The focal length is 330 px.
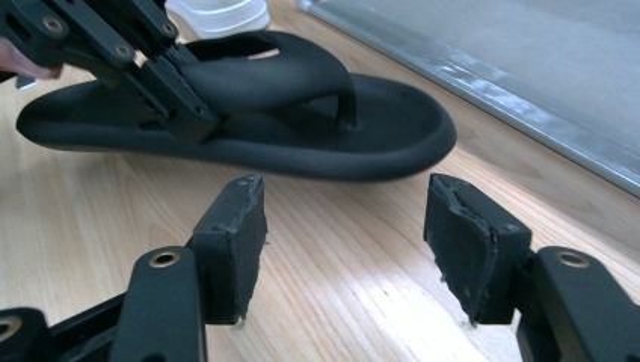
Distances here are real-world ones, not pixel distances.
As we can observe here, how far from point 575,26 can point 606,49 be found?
3.7 centimetres

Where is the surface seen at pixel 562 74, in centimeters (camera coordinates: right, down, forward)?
(19.2, -8.4, 25.8)

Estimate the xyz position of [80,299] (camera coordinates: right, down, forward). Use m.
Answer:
(-0.155, 0.077, 0.212)

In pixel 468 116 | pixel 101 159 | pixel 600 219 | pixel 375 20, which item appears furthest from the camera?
pixel 375 20

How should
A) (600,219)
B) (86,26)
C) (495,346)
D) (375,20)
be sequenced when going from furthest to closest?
(375,20), (600,219), (495,346), (86,26)

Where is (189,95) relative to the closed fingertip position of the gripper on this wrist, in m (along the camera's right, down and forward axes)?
(-0.063, -0.042, 0.025)

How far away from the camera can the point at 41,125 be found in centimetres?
20.4

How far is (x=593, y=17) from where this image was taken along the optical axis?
29.0 centimetres

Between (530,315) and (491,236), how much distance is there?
0.017 meters

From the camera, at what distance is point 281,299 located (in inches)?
7.60

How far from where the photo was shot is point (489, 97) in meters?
0.251

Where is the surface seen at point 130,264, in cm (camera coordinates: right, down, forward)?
(-12.8, 5.7, 22.1)

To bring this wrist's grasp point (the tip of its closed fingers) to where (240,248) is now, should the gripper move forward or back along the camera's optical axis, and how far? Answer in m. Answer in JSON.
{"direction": "back", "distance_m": 0.040}

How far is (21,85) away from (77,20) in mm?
356

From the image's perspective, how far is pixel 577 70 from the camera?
258 mm

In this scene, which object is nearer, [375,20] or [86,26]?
[86,26]

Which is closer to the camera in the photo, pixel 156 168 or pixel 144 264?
pixel 144 264

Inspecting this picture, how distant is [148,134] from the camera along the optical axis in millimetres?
183

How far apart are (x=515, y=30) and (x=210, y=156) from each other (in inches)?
11.54

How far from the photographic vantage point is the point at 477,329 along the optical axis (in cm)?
16.9

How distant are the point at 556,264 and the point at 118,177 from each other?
296mm

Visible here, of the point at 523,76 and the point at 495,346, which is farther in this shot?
the point at 523,76

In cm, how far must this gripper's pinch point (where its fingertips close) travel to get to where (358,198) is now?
11.4

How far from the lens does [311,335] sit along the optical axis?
0.588 ft

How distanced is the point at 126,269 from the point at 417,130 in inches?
8.20

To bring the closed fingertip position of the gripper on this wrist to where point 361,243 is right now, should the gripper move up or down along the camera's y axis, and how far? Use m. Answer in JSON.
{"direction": "down", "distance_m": 0.033}

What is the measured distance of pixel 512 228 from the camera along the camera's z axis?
69mm
